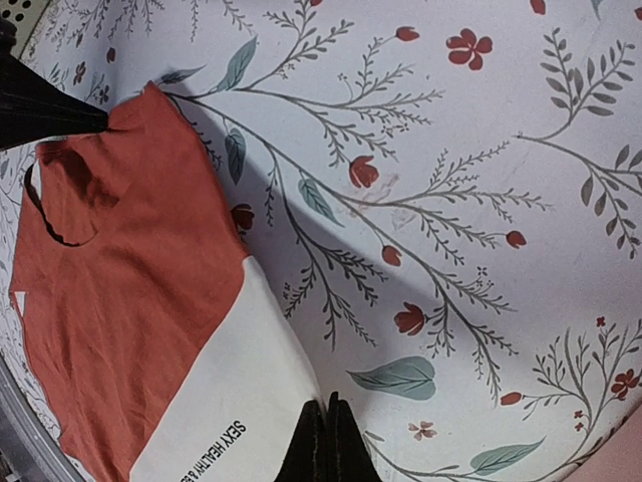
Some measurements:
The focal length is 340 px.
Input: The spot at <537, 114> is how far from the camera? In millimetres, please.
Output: ~96 millimeters
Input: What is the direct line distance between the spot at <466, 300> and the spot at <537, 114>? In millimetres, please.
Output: ~70 millimeters
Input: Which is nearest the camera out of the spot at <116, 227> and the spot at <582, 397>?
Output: the spot at <582, 397>
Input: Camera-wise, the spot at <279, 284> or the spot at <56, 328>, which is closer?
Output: the spot at <279, 284>
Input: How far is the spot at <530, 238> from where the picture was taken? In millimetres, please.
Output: ~102 millimeters
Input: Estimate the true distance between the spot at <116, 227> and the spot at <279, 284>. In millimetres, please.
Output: ~100 millimeters
